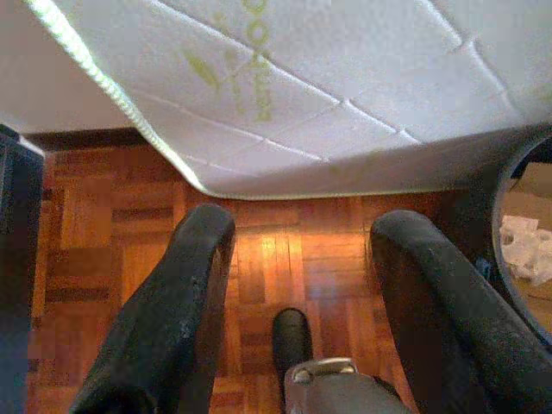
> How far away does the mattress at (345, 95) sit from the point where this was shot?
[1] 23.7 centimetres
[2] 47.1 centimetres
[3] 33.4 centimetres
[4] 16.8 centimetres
[3]
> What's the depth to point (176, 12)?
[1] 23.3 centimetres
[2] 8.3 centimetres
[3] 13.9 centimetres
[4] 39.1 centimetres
[1]
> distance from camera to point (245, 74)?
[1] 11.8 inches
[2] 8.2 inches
[1]
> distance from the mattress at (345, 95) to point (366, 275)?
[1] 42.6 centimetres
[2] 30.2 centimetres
[1]
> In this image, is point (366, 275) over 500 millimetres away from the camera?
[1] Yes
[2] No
[1]
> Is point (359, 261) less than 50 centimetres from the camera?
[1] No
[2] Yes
[1]
